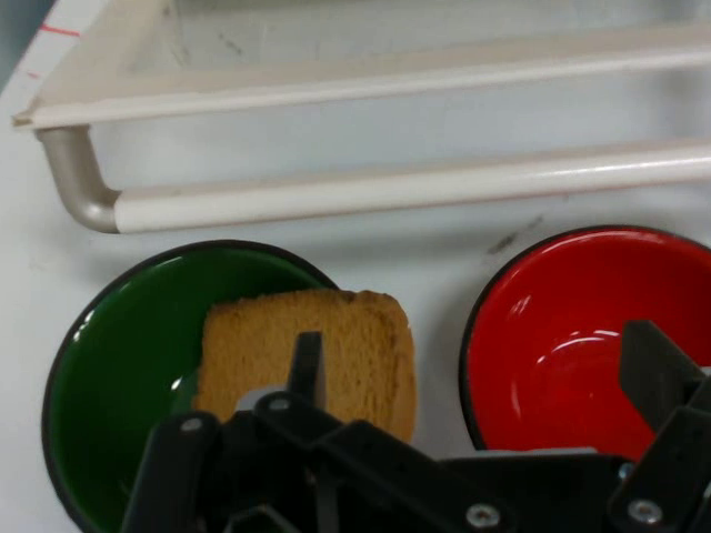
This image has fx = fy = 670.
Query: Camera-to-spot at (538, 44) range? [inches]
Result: approximately 10.3 in
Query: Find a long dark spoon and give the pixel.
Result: This image doesn't seem to have a long dark spoon in it.
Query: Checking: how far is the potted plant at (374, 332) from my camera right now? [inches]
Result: I don't see the potted plant anywhere in the frame.
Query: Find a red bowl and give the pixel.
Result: (578, 334)
